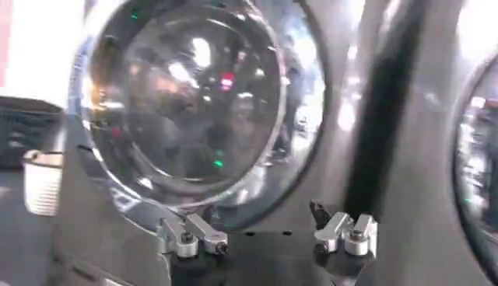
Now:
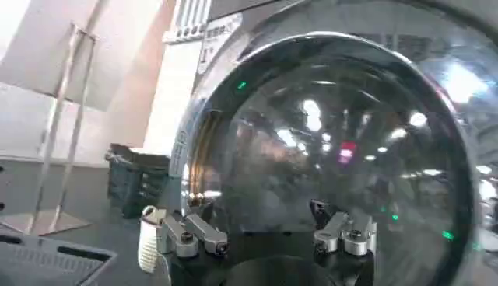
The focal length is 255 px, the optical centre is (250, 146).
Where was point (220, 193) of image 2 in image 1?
[120, 114]
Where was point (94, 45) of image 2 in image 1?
out of view
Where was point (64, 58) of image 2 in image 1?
out of view
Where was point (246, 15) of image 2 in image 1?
out of view
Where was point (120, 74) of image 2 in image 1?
out of view
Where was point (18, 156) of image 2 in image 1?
out of view
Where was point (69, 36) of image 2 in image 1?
out of view
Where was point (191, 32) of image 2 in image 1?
out of view
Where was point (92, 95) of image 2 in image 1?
out of view
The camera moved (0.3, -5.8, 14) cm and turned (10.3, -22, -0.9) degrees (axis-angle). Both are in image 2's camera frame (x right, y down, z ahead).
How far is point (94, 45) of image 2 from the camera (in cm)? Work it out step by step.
Same point in image 1: out of view, so can't triangulate
Estimated depth ≈ 138.9 cm
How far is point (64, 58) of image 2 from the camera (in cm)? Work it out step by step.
Same point in image 1: out of view, so can't triangulate
Estimated depth ≈ 128.8 cm
